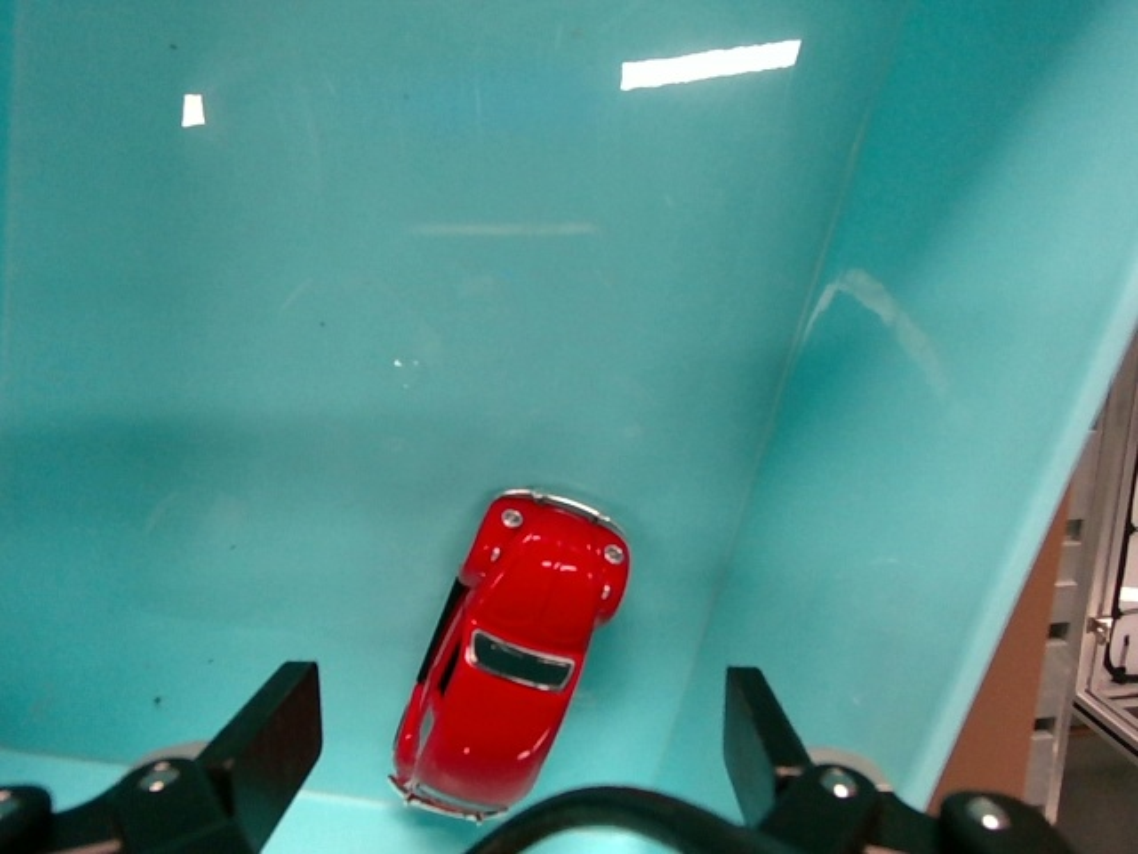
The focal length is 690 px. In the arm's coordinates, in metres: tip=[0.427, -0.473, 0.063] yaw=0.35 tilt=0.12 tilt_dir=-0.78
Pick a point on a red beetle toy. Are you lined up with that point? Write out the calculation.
Red beetle toy: pixel (516, 652)
Going straight down, the gripper lands at: (528, 616)
Gap right in the picture ≈ -0.003 m
Gap up in the picture ≈ -0.009 m
Picture right, in the arm's axes = (cos(yaw), sin(yaw)) = (cos(0.35), sin(0.35)) = (0.939, 0.343)
Picture up, in the arm's axes = (-sin(yaw), cos(yaw)) = (-0.343, 0.939)
Move = gap right × picture right + gap up × picture up = -0.003 × (0.939, 0.343) + (-0.009) × (-0.343, 0.939) = (0.000, -0.009) m
New position = tip + move = (0.427, -0.473) + (0.000, -0.009) = (0.427, -0.482) m
Distance to move = √(0.000² + (-0.009)²) = 0.009 m
Lined up (within 0.02 m)? 0.009 < 0.02, so yes
